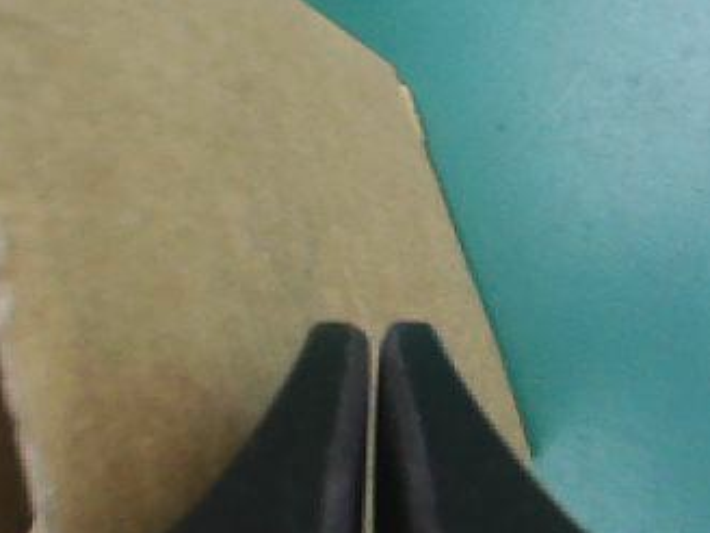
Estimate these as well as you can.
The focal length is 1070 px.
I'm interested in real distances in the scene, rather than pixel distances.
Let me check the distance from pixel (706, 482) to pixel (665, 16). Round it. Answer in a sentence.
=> The distance is about 11 centimeters.
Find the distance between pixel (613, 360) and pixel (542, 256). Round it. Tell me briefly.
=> Straight line: 3 centimeters.
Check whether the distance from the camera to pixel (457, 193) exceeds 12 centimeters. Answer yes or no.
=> Yes.
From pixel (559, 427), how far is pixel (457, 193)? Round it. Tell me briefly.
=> approx 6 centimeters
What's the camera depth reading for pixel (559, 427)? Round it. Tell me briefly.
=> Somewhere near 26 centimeters.
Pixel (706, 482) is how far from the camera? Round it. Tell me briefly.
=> Roughly 25 centimeters from the viewpoint.
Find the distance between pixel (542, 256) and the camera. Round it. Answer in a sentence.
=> The depth is 26 centimeters.
